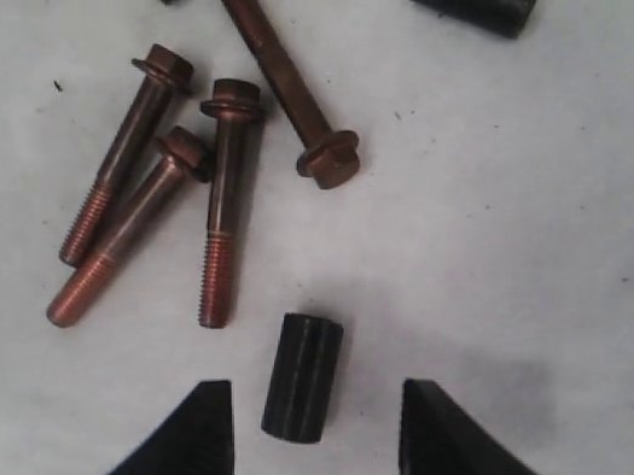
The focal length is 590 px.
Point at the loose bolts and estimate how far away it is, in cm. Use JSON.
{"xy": [222, 206], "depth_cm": 16.8}
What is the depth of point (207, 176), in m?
0.17
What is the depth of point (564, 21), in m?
0.16
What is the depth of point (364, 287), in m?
0.17
